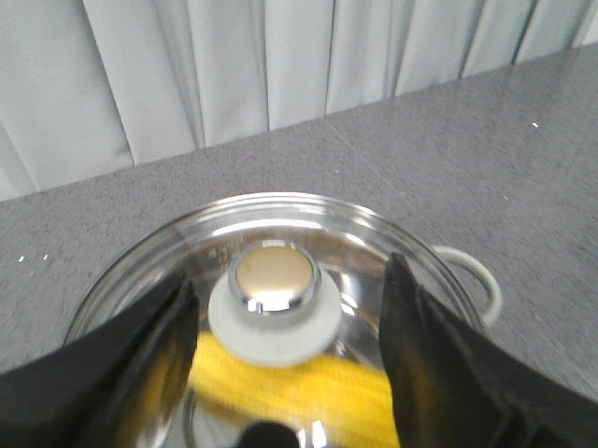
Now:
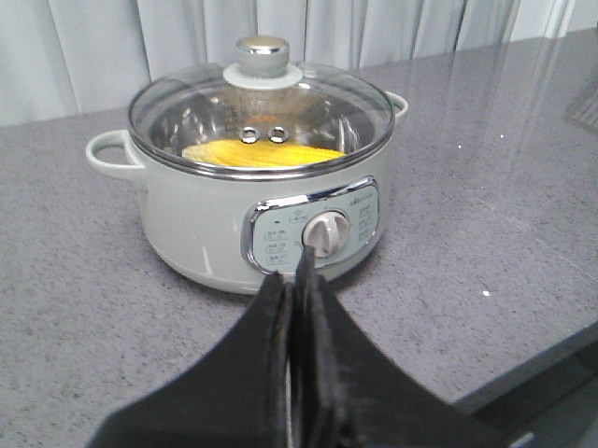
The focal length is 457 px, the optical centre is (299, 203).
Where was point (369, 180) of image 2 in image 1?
out of view
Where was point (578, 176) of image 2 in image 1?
out of view
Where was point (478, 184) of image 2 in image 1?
[576, 339]
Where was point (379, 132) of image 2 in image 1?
hidden
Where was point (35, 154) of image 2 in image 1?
out of view
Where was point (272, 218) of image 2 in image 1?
out of view
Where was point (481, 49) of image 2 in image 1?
[547, 57]
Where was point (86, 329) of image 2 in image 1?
out of view
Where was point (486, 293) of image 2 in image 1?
out of view
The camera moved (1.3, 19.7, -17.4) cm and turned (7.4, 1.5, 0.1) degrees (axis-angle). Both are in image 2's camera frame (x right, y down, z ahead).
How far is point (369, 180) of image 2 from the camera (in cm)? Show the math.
In image 1: out of view, so can't triangulate
Estimated depth ≈ 36.1 cm
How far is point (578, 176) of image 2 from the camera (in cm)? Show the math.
In image 1: out of view, so can't triangulate
Estimated depth ≈ 59.3 cm
